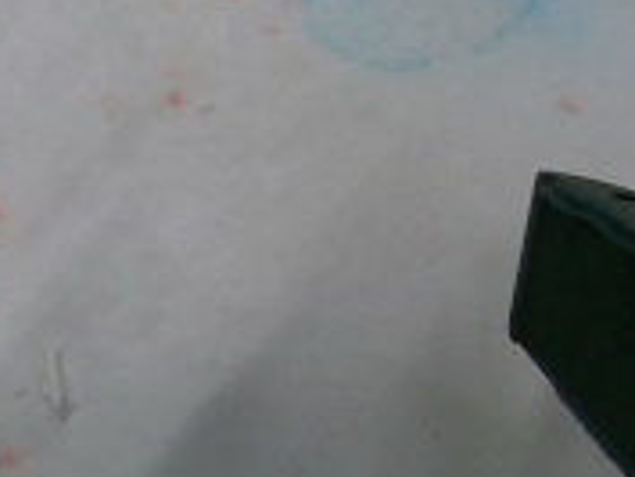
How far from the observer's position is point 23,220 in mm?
145

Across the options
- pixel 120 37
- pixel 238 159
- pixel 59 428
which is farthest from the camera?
pixel 120 37

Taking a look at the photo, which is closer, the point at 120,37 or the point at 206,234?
the point at 206,234

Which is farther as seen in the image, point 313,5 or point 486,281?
point 313,5

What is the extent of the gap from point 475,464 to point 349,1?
3.62 inches

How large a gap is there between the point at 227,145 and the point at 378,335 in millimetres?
47

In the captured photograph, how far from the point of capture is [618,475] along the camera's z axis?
4.26 inches

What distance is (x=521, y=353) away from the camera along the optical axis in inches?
4.65

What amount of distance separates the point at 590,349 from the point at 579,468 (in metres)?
0.026

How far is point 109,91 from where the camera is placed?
0.157 meters

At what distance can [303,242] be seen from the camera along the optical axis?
0.133 m

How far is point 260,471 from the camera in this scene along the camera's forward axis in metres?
0.115

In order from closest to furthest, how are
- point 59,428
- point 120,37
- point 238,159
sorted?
1. point 59,428
2. point 238,159
3. point 120,37

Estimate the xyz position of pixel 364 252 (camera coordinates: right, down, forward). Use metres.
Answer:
(0.007, 0.002, 0.130)

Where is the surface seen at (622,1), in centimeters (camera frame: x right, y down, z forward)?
(5.2, -4.1, 14.7)

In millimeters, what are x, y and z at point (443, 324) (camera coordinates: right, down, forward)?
(19, 13, 122)

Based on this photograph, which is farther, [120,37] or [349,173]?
[120,37]

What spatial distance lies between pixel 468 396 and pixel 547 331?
21 mm

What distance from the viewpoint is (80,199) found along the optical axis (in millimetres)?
145

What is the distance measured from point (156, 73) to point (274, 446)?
82 mm

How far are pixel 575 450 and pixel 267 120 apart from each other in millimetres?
77

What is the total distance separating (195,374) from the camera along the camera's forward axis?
124 mm

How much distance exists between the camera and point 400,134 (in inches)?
5.53
